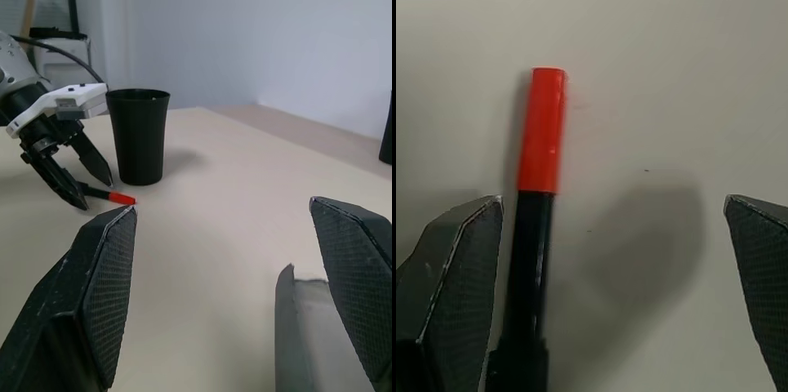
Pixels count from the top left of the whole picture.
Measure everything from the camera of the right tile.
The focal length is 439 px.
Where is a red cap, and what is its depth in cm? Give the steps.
Pixel: (544, 127)
Edge pixels: (536, 190), (549, 68)
Size in the image = sqrt((549 - 536)^2 + (190 - 68)^2) = 123 px
True size: about 3.3 cm
Distance = focal length * true size / size in the image = 439 * 3.3 / 123 = 11.8 cm
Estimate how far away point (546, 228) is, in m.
0.112
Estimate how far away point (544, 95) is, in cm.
11.5
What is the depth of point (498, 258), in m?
0.115
